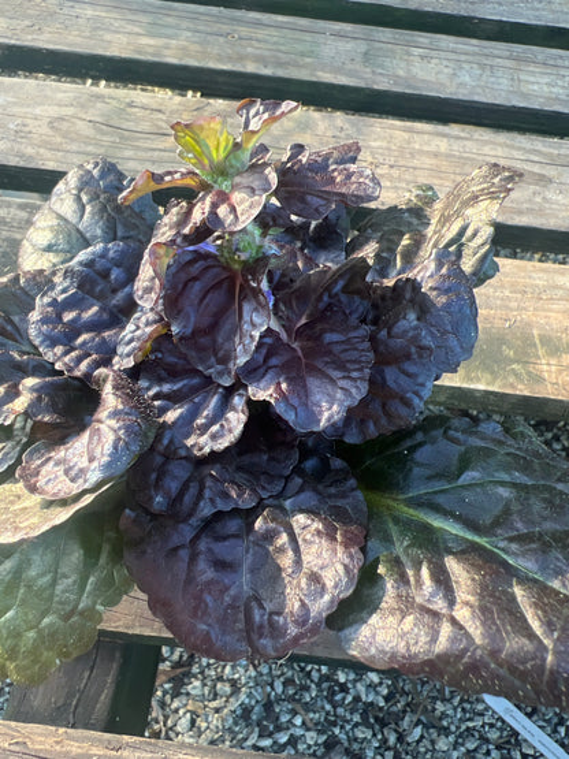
Please estimate the real-world length of the crinkled leaf seen at <253, 566>, taking its longest visible dimension.
9.0 cm
Checking: how far is the crinkled leaf seen at <253, 566> from my camera right now?
42.3 cm
